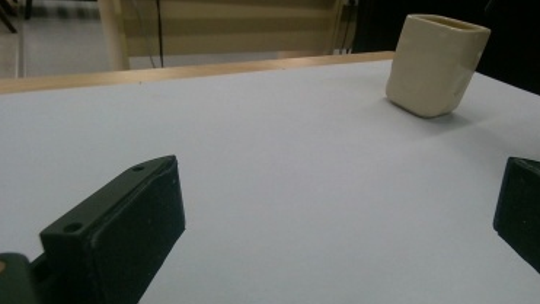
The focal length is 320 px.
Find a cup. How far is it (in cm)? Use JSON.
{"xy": [441, 42], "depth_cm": 34.7}
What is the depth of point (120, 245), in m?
0.064
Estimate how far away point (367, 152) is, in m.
0.312
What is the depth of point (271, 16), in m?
1.682
